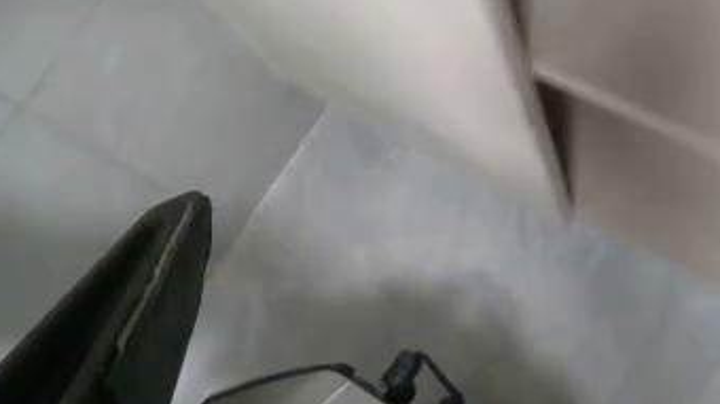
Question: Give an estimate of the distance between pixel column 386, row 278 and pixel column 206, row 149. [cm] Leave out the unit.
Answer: 28.5

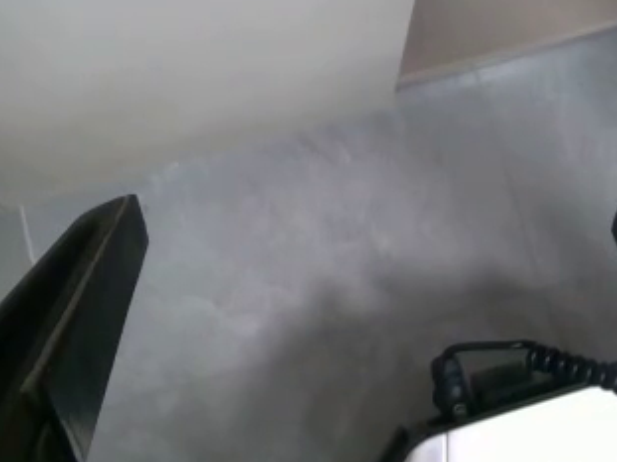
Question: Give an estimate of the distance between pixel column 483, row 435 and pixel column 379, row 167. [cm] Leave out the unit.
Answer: 36.7

